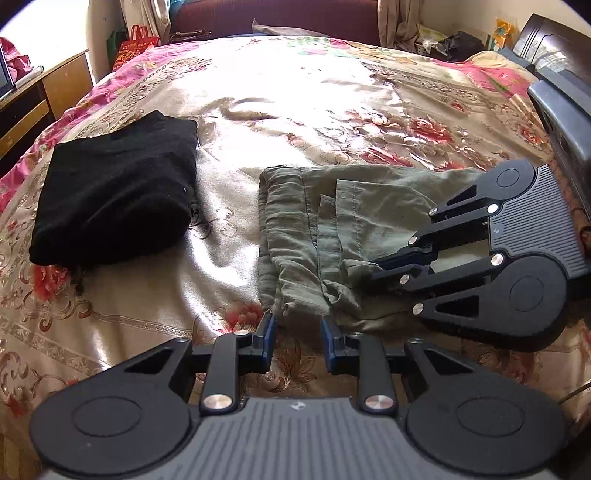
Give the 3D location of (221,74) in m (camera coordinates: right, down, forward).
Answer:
(-0.178, -0.428, 0.518)

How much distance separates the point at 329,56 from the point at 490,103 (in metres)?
0.533

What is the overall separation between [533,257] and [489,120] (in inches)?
27.48

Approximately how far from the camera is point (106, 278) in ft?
0.683

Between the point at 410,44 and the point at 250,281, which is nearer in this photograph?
the point at 250,281

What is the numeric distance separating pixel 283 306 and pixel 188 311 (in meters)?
0.081

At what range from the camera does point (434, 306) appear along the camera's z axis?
0.417ft

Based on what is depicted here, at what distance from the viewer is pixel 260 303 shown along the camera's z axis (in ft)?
0.643

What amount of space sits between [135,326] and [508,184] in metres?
0.283

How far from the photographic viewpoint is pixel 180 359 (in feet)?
0.257

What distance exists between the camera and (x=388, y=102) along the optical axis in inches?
18.76

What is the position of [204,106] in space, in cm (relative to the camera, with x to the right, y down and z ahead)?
(-15.5, -25.1, 38.8)

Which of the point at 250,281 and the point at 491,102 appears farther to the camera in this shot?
the point at 491,102

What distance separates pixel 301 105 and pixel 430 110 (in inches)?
11.65

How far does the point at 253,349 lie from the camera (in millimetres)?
97

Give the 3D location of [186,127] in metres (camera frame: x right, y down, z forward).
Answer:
(-0.152, -0.178, 0.323)

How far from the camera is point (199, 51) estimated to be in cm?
76.2

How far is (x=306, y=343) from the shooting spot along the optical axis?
183 millimetres

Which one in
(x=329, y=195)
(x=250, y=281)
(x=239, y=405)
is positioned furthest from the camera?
(x=329, y=195)

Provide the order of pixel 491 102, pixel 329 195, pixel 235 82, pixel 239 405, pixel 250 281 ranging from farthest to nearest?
pixel 491 102, pixel 235 82, pixel 329 195, pixel 250 281, pixel 239 405

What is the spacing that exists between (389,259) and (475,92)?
2.828 ft

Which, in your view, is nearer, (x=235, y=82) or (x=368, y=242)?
(x=368, y=242)

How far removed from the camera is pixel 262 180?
0.265 meters
